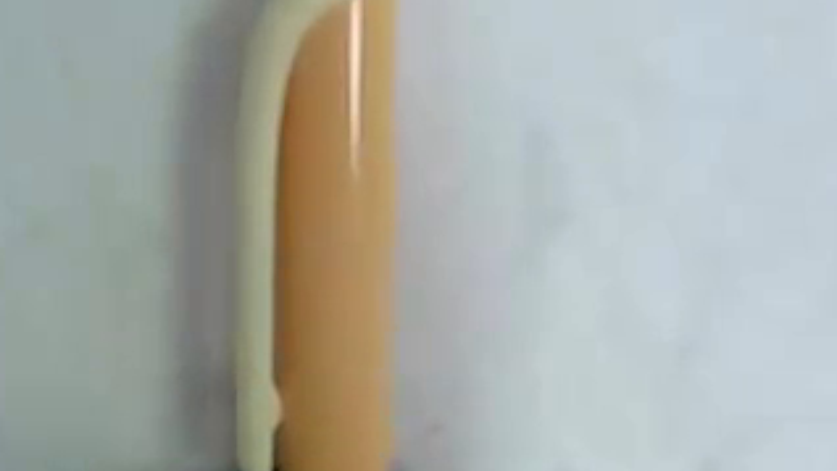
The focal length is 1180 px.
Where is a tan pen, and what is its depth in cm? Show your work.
Pixel: (322, 167)
Edges: (240, 388), (390, 388)
Apparent size = 390 - 240 = 150 px
Real size ≈ 1.5 cm
Depth = focal length × real size / apparent size = 1180 × 1.5 / 150 = 11.8 cm
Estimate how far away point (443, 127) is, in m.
0.115
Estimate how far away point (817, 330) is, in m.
0.124
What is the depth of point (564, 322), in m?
0.121
